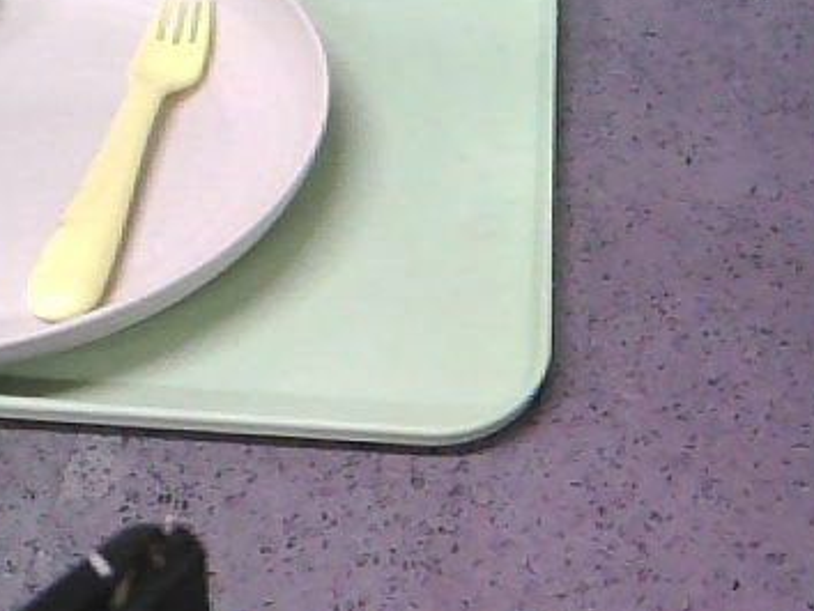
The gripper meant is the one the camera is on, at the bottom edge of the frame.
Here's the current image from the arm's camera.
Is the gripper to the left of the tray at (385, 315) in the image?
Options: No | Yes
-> No
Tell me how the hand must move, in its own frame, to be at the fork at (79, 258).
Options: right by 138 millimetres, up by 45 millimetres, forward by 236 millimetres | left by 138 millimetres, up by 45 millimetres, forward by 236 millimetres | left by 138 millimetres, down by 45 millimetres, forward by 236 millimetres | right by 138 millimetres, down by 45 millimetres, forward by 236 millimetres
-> left by 138 millimetres, down by 45 millimetres, forward by 236 millimetres
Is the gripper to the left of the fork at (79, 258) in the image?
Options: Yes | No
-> No
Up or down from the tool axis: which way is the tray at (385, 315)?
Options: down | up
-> down
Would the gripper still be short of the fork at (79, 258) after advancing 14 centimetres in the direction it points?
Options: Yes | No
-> Yes
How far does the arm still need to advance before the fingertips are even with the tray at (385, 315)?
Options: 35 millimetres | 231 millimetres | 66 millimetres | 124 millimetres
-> 231 millimetres
